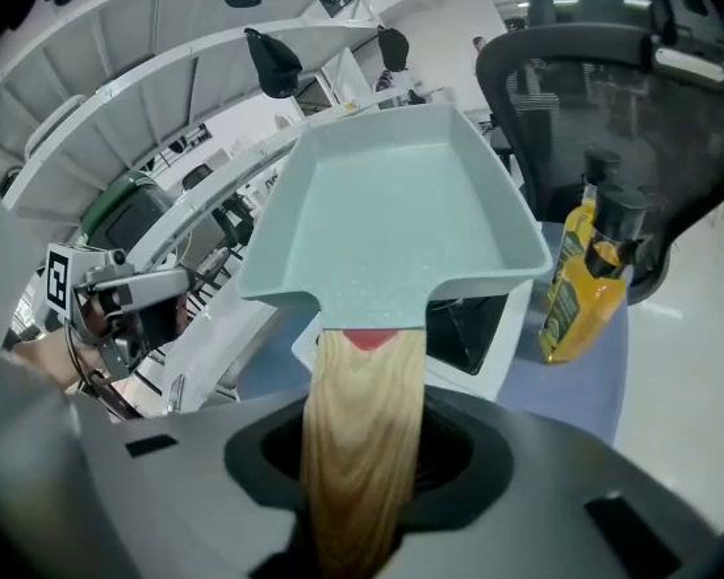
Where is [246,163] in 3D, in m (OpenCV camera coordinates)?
(-0.335, -0.357, 0.470)

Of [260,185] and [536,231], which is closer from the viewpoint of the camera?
[536,231]

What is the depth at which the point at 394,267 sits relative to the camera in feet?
0.443

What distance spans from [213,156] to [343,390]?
5.232 m

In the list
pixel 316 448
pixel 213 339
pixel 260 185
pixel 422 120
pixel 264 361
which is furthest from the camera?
pixel 260 185

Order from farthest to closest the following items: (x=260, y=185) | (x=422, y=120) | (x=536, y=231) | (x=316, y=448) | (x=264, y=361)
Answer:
(x=260, y=185), (x=264, y=361), (x=422, y=120), (x=536, y=231), (x=316, y=448)

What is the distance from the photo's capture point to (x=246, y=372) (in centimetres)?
41.8

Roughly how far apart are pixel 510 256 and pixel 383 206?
0.331 ft

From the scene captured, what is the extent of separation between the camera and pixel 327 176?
0.178 meters

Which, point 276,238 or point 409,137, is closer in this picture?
point 276,238

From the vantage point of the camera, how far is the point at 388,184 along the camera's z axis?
0.515 ft

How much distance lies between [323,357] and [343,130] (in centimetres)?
21.7

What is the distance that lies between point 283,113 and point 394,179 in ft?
12.673

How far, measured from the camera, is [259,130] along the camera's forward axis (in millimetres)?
2837

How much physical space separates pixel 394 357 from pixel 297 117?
3.815 metres

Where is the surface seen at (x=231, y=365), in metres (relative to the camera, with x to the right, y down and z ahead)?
(-0.414, 0.241, 0.552)

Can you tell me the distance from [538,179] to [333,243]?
0.406 meters

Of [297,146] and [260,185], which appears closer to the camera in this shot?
[297,146]

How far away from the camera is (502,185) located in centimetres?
10.8

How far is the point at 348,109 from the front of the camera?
62.7cm

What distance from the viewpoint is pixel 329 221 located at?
0.504ft

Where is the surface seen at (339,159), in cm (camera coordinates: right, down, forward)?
(-2.5, -13.9, 18.9)

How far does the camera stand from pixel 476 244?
125 millimetres
